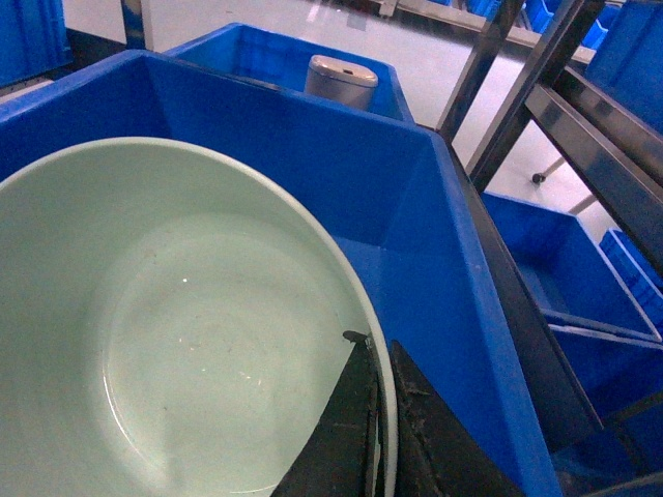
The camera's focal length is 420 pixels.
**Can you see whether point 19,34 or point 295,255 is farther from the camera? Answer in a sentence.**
Point 19,34 is deeper.

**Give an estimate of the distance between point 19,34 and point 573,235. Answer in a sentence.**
That's roughly 1.367 metres.

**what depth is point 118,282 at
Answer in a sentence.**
I'd estimate 0.126 metres.

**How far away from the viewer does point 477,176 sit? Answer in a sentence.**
I'd say 0.906 metres.

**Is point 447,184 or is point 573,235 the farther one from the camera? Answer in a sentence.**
Point 573,235, it's more distant.

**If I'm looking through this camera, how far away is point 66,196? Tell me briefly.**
0.099 metres, roughly.

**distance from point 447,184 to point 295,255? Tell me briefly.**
Roughly 0.302 metres.

